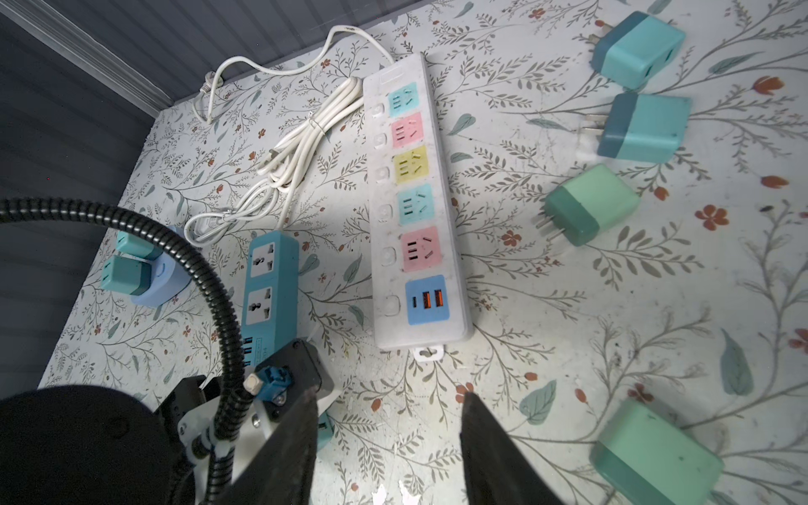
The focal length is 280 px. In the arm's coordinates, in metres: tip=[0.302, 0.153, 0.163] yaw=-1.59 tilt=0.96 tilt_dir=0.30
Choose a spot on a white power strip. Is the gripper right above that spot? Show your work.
White power strip: at (422, 316)
Going straight down, the gripper lands at: (466, 393)
Error right in the image ≈ -0.023 m
Error up in the image ≈ 0.052 m
Image right, in the arm's axes = (cos(yaw), sin(yaw)) = (cos(-1.59), sin(-1.59)) = (-0.019, -1.000)
Image up, in the arm's axes = (-sin(yaw), cos(yaw)) = (1.000, -0.019)
Move = error right × image right + error up × image up = -0.023 × (-0.019, -1.000) + 0.052 × (1.000, -0.019) = (0.052, 0.022) m
New position = tip + move = (0.302, 0.153) + (0.052, 0.022) = (0.354, 0.175) m
Distance to move = √(0.052² + 0.022²) = 0.056 m
Lined up (within 0.02 m)? 0.056 ≥ 0.02, so no
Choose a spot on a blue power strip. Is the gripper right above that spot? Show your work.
Blue power strip: at (270, 286)
Going straight down, the gripper lands at: (466, 393)
Error right in the image ≈ -0.189 m
Error up in the image ≈ 0.096 m
Image right, in the arm's axes = (cos(yaw), sin(yaw)) = (cos(-1.59), sin(-1.59)) = (-0.019, -1.000)
Image up, in the arm's axes = (-sin(yaw), cos(yaw)) = (1.000, -0.019)
Move = error right × image right + error up × image up = -0.189 × (-0.019, -1.000) + 0.096 × (1.000, -0.019) = (0.100, 0.187) m
New position = tip + move = (0.302, 0.153) + (0.100, 0.187) = (0.402, 0.340) m
Distance to move = √(0.100² + 0.187²) = 0.212 m
Lined up (within 0.02 m)? 0.212 ≥ 0.02, so no
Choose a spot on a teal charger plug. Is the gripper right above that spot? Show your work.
Teal charger plug: at (641, 134)
Going straight down, the gripper lands at: (466, 393)
Error right in the image ≈ 0.151 m
Error up in the image ≈ 0.160 m
Image right, in the arm's axes = (cos(yaw), sin(yaw)) = (cos(-1.59), sin(-1.59)) = (-0.019, -1.000)
Image up, in the arm's axes = (-sin(yaw), cos(yaw)) = (1.000, -0.019)
Move = error right × image right + error up × image up = 0.151 × (-0.019, -1.000) + 0.160 × (1.000, -0.019) = (0.157, -0.154) m
New position = tip + move = (0.302, 0.153) + (0.157, -0.154) = (0.459, -0.001) m
Distance to move = √(0.157² + (-0.154)²) = 0.220 m
Lined up (within 0.02 m)? 0.220 ≥ 0.02, so no
